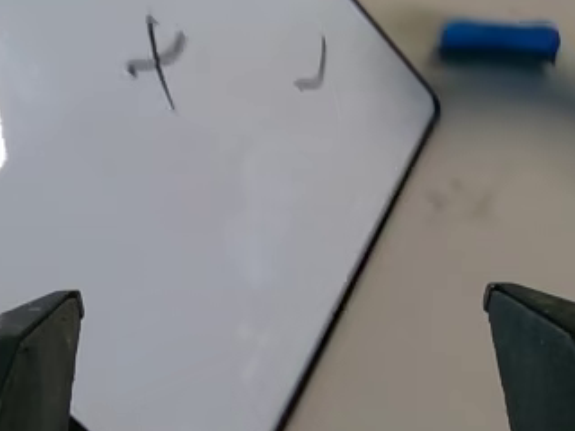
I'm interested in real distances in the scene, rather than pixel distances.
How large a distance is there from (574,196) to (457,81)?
5.4 cm

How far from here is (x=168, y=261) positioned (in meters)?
0.108

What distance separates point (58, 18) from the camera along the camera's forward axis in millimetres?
111

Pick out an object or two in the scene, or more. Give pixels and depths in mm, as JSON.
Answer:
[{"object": "board", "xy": [106, 173], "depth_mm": 106}]

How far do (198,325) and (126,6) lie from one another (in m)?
0.056

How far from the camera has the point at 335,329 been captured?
13.1cm

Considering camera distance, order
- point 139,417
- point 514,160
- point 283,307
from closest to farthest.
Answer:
point 139,417 < point 283,307 < point 514,160

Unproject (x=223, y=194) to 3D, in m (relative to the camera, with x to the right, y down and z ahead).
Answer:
(-0.011, -0.003, 0.122)

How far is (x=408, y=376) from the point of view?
0.405 feet

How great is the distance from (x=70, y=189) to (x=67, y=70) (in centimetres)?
2.0

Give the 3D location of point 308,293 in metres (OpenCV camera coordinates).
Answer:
(0.004, 0.014, 0.128)

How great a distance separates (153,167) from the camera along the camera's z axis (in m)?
0.114

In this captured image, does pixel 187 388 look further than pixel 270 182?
No

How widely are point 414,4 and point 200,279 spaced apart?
0.162m

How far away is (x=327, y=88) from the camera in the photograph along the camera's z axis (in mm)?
158

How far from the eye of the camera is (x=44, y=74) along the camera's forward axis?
0.344 ft

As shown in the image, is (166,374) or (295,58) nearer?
(166,374)

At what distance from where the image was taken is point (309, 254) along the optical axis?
133mm
